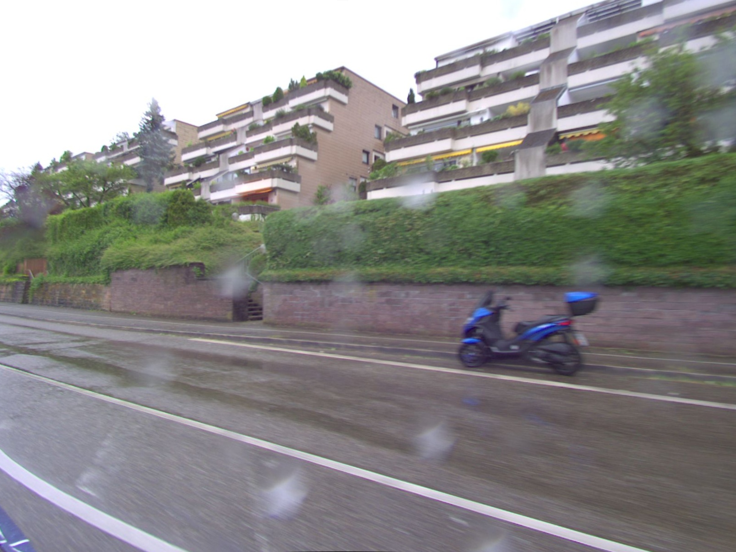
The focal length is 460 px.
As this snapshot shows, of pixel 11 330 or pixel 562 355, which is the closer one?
pixel 562 355

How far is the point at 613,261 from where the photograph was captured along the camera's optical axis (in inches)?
384

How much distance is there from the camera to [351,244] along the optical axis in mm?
13041

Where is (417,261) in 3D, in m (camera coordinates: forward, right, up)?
(12.07, 1.29, 0.36)

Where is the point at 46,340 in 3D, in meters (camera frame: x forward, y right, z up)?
(12.12, -8.79, -1.70)

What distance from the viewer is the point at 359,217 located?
12989 mm

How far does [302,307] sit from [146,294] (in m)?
8.95

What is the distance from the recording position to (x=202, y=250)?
19.0 metres

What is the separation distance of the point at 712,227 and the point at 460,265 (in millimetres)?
4885

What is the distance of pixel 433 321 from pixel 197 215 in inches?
573

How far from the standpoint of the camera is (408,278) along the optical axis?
1191cm

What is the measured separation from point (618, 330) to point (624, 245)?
170 centimetres

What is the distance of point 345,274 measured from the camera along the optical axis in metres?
12.9

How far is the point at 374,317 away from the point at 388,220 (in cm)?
261

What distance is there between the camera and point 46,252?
34065 millimetres

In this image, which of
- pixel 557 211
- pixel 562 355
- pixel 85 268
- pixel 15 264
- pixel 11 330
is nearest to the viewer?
pixel 562 355

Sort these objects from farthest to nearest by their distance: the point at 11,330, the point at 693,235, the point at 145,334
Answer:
1. the point at 11,330
2. the point at 145,334
3. the point at 693,235

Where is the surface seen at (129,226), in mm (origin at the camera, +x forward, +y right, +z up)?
(23015, -12245, 2482)

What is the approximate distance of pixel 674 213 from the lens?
9.10 m

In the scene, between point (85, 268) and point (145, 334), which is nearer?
point (145, 334)

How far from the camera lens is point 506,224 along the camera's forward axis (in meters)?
10.7

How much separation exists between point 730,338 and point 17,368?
12943mm

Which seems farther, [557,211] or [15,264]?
[15,264]
